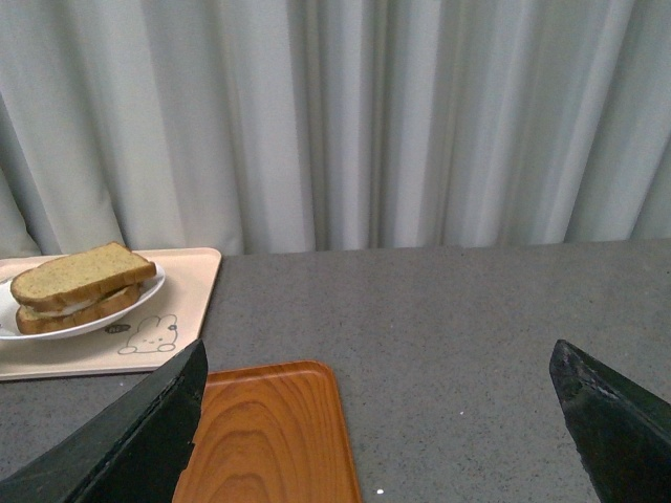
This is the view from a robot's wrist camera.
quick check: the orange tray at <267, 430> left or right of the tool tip Left for the orange tray at <267, 430>.
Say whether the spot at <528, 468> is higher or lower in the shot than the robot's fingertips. In the shot, the spot at <528, 468> appears lower than the robot's fingertips.
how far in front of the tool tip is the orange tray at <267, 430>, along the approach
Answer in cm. It's 19.0 centimeters.
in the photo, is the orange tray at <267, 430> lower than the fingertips Yes.
